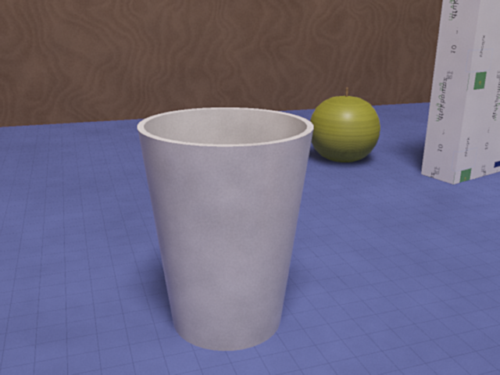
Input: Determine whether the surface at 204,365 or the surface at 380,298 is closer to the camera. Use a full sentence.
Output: Between the surface at 204,365 and the surface at 380,298, the lens is nearest to the surface at 204,365.
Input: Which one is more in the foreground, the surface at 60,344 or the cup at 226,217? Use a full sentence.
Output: From the camera's viewpoint, the closer of the surface at 60,344 and the cup at 226,217 is the cup at 226,217.
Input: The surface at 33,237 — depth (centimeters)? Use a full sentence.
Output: From the lens, the surface at 33,237 is about 40.4cm away.
